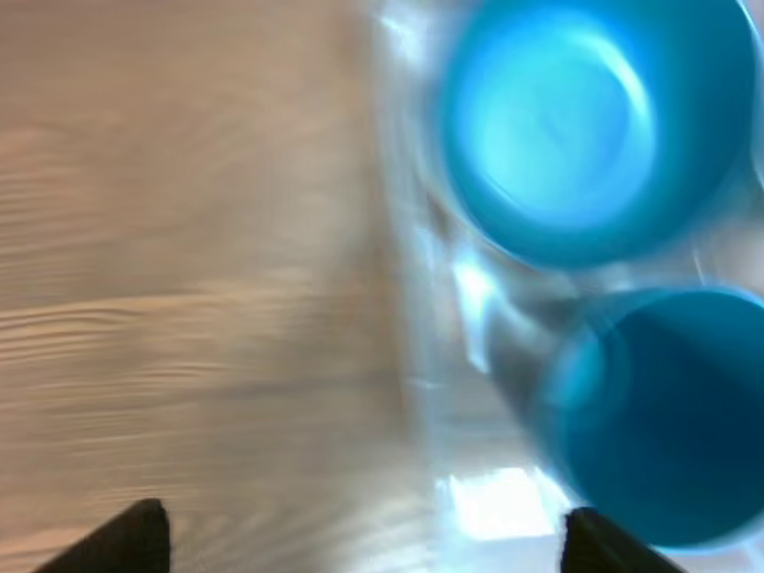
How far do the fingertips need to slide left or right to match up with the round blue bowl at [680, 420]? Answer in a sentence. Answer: The sideways correction needed to align the end effector with the round blue bowl at [680, 420] is 13.2 cm right.
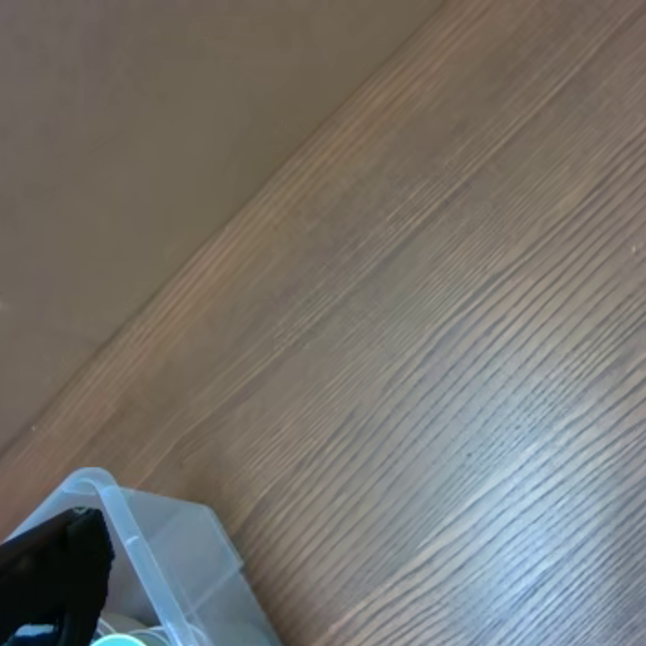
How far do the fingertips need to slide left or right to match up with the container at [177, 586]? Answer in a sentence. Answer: The sideways correction needed to align the end effector with the container at [177, 586] is 13.5 cm left.
